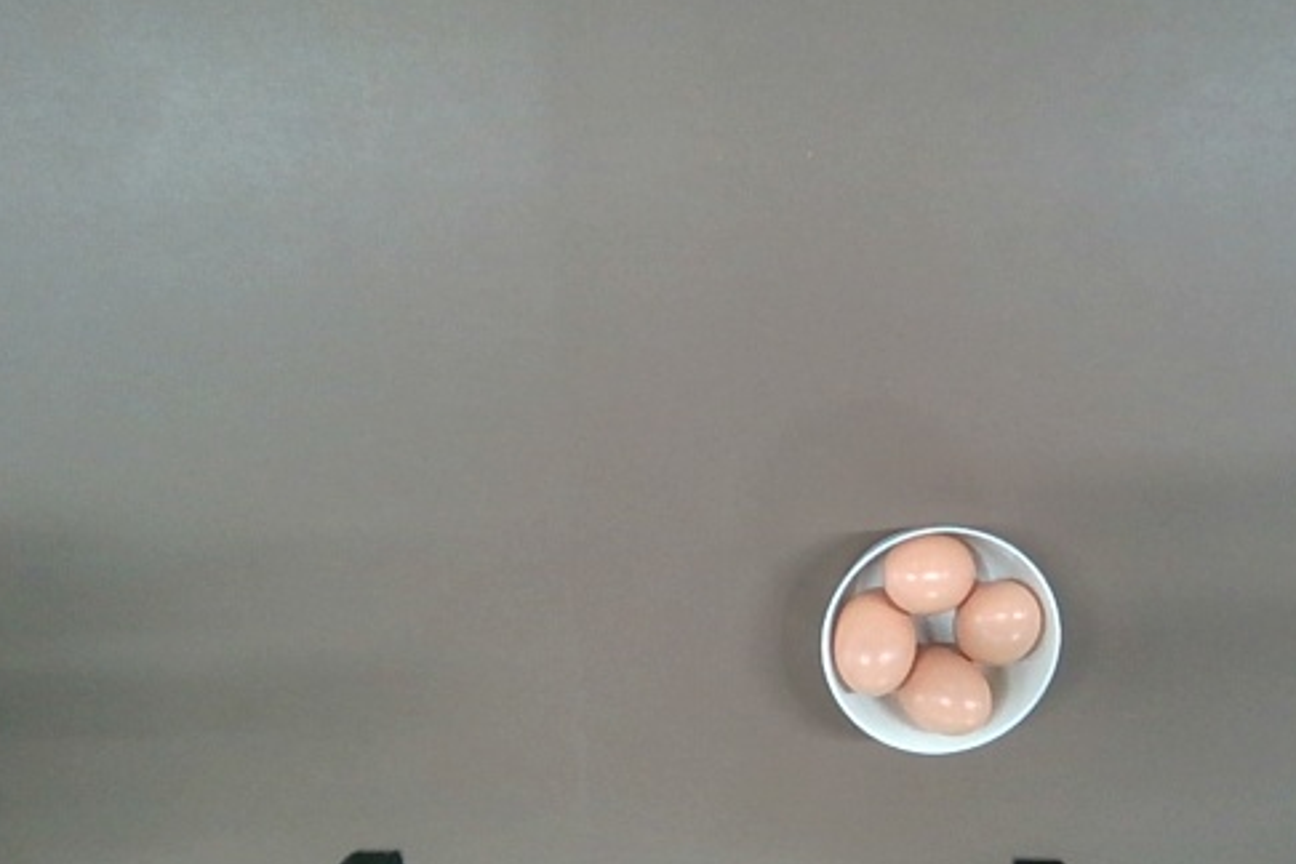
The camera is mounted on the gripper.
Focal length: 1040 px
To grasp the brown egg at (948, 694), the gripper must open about 4.4 centimetres.
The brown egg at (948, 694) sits 50.6 centimetres from the camera.
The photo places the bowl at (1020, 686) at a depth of 52.3 centimetres.
